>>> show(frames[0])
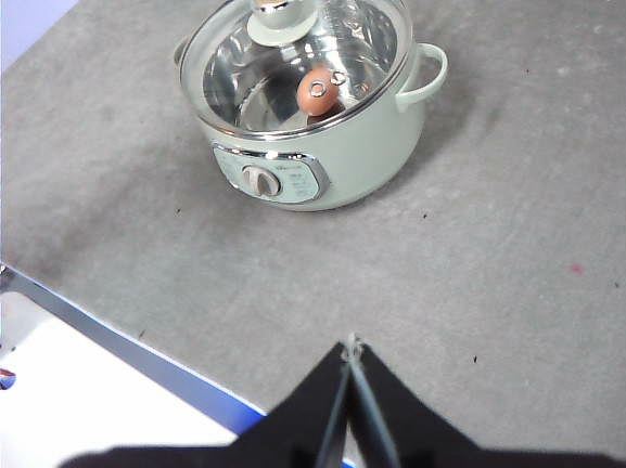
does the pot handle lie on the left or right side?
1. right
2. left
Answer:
1
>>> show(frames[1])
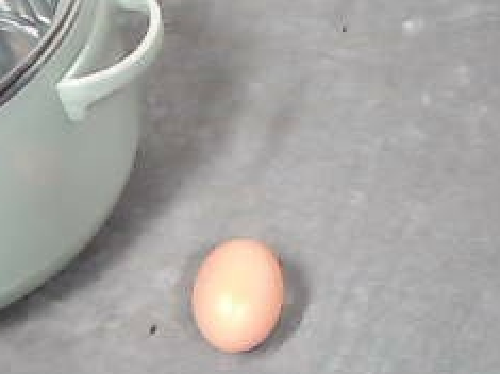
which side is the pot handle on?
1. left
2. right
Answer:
1
